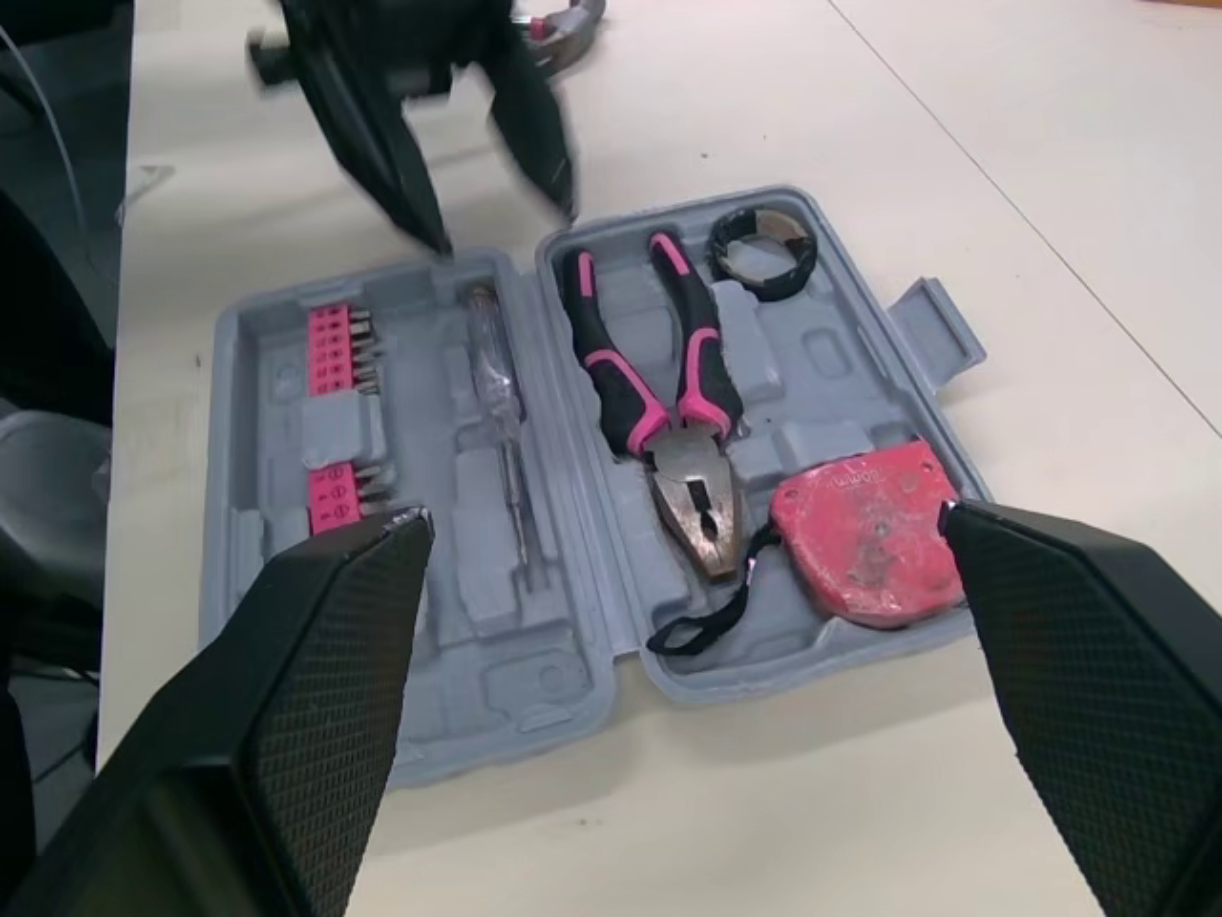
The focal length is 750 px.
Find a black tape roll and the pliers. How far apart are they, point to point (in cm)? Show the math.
Black tape roll: pixel (745, 224), depth ~ 31.4 cm
Pliers: pixel (690, 467), depth ~ 24.9 cm
Difference across the image ~ 10.5 cm
Depth difference = 31.4 - 24.9 = 6.5 cm
Distance = sqrt(difference across the image**2 + depth difference**2) = sqrt(10.5**2 + 6.5**2) = 12.3 cm
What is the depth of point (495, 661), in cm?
22.5
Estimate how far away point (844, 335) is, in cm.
28.7
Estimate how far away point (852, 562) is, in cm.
22.6
